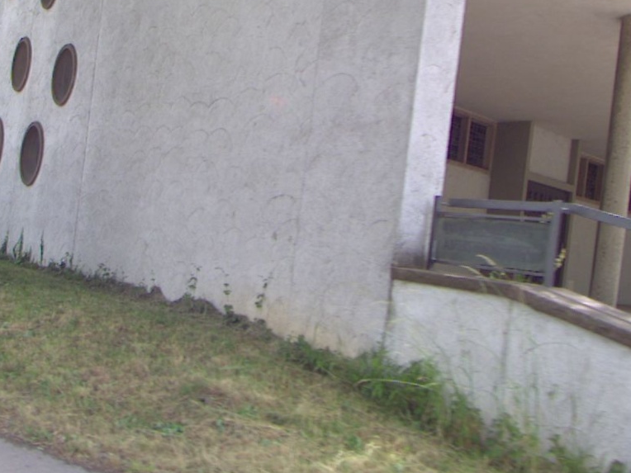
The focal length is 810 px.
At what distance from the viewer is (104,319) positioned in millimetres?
6848

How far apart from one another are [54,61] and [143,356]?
7.43 metres

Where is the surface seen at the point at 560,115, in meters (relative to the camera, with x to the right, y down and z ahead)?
(4.67, -2.26, 16.54)

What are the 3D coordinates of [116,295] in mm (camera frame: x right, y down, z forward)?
(-2239, 640, 8916)

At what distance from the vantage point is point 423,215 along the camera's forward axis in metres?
6.07

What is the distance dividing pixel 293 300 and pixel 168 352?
45.8 inches

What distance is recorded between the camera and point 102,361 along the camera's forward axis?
19.1ft

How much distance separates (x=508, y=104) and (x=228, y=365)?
11.5 metres

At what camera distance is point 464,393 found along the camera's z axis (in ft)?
17.0

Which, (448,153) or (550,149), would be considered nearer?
(448,153)

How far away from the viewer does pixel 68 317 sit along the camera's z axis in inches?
266

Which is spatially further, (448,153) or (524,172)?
(524,172)

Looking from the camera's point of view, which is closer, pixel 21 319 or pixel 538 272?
pixel 538 272

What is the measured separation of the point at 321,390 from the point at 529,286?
1.55 meters

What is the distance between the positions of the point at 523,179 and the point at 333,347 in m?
12.2

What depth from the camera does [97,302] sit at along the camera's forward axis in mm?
7581

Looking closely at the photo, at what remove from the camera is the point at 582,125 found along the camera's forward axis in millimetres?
17433

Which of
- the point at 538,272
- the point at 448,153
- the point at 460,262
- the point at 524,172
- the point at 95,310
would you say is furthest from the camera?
the point at 524,172

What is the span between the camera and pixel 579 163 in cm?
1921

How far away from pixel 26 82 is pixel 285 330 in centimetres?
801

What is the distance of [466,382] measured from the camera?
5.31 metres

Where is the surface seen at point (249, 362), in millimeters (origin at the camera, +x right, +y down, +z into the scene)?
(-509, 913, 6093)

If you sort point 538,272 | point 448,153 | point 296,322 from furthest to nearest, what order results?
point 296,322 → point 448,153 → point 538,272
